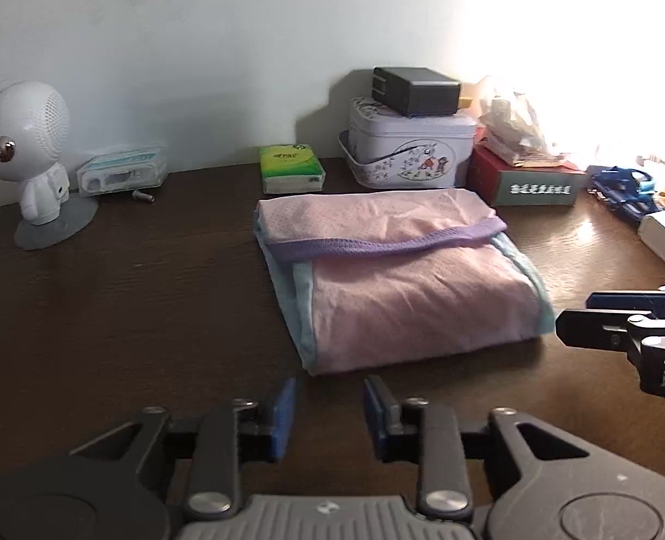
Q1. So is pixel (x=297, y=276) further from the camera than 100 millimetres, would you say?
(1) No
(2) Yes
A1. (2) Yes

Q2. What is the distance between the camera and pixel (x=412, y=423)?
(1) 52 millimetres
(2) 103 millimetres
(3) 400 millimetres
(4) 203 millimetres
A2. (2) 103 millimetres

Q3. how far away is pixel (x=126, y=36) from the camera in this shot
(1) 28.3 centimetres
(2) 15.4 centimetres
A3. (1) 28.3 centimetres

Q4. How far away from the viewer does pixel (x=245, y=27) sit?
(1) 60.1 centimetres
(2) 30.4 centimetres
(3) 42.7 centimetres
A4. (2) 30.4 centimetres

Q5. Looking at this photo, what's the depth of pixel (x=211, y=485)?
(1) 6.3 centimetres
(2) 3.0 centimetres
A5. (1) 6.3 centimetres

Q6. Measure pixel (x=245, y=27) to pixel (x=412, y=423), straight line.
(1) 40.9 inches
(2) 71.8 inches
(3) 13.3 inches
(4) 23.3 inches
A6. (3) 13.3 inches

